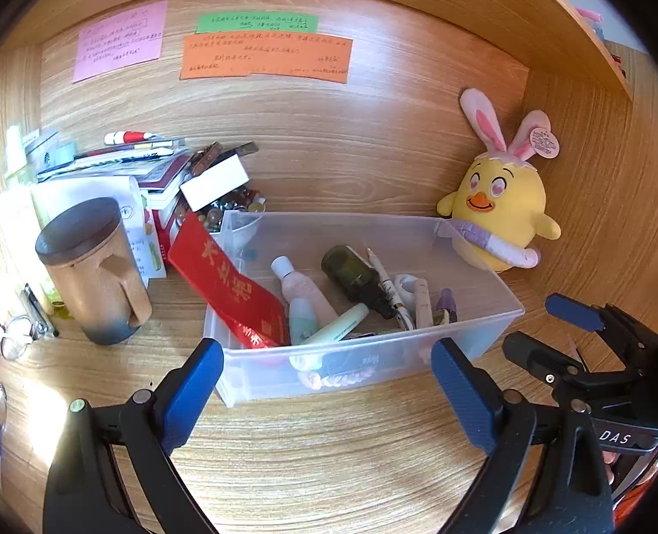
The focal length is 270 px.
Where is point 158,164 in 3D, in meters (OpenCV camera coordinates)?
(-0.158, -0.095, 0.195)

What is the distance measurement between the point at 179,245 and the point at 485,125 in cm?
41.2

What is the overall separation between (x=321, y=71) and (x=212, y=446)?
393 mm

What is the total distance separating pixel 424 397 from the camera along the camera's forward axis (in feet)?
0.646

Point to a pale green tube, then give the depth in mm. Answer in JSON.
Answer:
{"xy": [336, 325], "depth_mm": 209}

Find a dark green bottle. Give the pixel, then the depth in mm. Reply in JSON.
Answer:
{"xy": [354, 273], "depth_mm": 245}

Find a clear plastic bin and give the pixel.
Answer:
[479,329]

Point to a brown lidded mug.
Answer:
(95,269)

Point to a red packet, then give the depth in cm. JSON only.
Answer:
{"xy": [229, 286], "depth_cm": 17.3}

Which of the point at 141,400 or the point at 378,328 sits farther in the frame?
the point at 378,328

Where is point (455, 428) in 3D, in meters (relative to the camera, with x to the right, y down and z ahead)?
(0.106, 0.135, 0.174)

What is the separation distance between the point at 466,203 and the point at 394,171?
11.6 centimetres

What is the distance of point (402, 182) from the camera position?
383 mm

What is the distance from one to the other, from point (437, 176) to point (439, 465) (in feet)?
1.291

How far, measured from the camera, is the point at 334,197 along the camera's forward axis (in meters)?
0.377

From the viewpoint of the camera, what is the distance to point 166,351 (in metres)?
0.195

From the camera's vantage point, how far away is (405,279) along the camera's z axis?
0.276m

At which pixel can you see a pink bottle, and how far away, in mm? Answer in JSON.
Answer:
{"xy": [302, 286], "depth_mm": 256}

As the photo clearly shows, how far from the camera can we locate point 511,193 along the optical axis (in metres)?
0.275

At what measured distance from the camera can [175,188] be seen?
9.51 inches

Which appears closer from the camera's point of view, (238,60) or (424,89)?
(238,60)

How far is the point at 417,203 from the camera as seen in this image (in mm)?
413

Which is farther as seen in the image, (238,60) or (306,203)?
(306,203)
